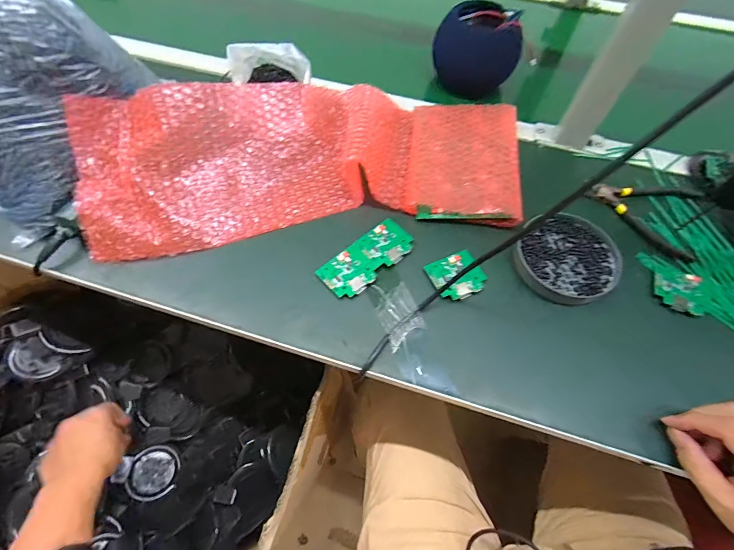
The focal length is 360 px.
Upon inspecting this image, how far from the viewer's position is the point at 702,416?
0.31m

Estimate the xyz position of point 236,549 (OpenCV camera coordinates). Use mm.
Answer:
(-210, 442, 571)

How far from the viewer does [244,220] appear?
44.7cm

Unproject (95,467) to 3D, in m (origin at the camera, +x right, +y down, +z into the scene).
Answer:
(-0.298, 0.211, 0.390)

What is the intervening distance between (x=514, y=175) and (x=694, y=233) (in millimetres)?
234

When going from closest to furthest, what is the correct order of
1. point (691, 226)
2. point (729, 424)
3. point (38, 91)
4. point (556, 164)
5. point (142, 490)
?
point (729, 424)
point (38, 91)
point (691, 226)
point (556, 164)
point (142, 490)

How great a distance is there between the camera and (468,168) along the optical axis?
464mm

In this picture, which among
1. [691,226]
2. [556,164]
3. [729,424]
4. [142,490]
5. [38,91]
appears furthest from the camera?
[142,490]

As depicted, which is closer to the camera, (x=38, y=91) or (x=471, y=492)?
(x=38, y=91)

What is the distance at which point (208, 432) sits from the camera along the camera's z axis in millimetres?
657

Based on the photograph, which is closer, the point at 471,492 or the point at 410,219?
the point at 410,219

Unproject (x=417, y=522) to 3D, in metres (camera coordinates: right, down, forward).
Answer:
(0.064, 0.315, 0.451)

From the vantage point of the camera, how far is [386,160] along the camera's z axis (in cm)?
49.1

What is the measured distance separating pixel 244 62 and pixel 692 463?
0.68 meters

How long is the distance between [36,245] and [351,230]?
38.2 cm

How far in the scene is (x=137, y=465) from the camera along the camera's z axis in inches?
23.72

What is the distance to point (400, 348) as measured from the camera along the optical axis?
14.76 inches

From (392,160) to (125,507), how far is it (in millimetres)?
698

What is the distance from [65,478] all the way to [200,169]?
1.207 ft

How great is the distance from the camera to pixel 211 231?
434 millimetres

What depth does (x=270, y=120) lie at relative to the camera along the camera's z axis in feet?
1.55

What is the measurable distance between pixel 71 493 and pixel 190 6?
133.2 cm

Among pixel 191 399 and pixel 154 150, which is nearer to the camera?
pixel 154 150
